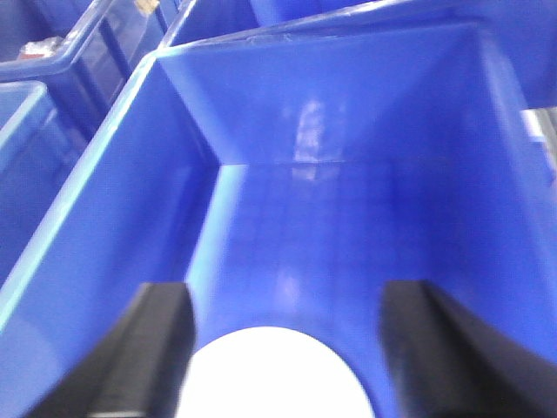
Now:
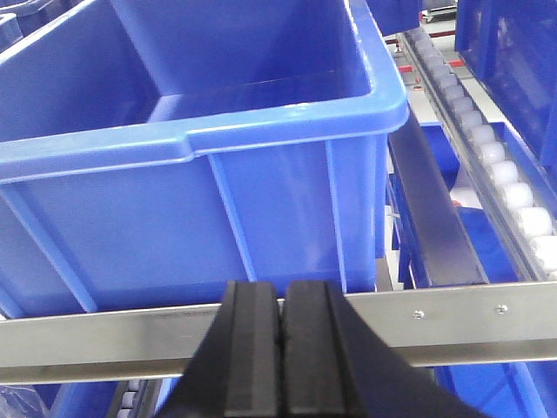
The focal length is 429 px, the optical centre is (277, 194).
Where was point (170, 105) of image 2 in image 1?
[233, 188]
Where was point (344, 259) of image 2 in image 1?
out of view
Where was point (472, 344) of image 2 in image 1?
out of view
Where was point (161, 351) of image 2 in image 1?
out of view
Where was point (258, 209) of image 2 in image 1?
out of view
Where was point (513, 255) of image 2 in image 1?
out of view
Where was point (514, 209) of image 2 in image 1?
out of view
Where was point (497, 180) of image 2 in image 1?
out of view
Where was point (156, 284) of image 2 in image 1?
out of view
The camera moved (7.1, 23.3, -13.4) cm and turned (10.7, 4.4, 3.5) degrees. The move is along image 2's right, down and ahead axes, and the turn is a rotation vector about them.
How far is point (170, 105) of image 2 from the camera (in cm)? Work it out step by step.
In image 1: (233, 188)
Lens distortion: small
Without the rotation = (233, 188) rotated by (-10.7, -4.4, -3.5) degrees = (201, 273)
Disparity in y = 273 - 105 = 168 px
Pixels from centre = 273 - 194 = 79 px
Depth = (focal length * move down - pixels from centre * move ahead) / disparity = (429 * 23.3 - 79 * (-13.4)) / 168 = (9995.7 - (-1058.6)) / 168 = 11054.3 / 168 = 65.8 cm
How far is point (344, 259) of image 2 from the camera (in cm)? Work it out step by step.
In image 1: out of view, so can't triangulate
Depth by eye: about 30.0 cm
